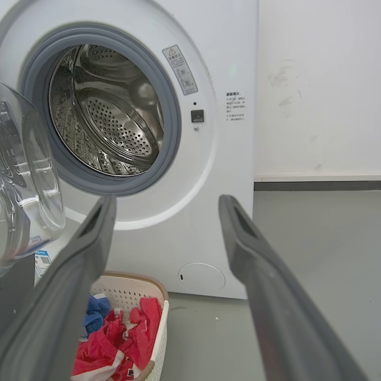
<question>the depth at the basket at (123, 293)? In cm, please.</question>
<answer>61.0 cm</answer>
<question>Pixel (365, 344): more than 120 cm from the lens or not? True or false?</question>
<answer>false</answer>
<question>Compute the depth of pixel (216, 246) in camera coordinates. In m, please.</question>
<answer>0.584 m</answer>
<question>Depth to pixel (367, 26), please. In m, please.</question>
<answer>0.843 m</answer>
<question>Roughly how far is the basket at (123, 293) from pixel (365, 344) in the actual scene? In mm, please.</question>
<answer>537 mm</answer>
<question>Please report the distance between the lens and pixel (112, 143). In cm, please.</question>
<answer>91.5 cm</answer>
